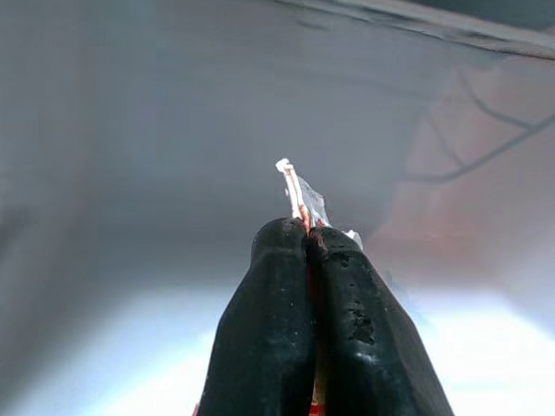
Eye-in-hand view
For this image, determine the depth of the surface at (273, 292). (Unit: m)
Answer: 0.064 meters
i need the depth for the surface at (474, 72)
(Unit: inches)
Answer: 12.7 inches
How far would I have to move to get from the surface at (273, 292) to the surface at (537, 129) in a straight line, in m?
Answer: 0.346 meters
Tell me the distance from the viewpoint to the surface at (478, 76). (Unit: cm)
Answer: 32.4 centimeters
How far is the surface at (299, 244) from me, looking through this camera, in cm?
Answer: 8.2 centimeters
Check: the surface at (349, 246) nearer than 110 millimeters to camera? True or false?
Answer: true
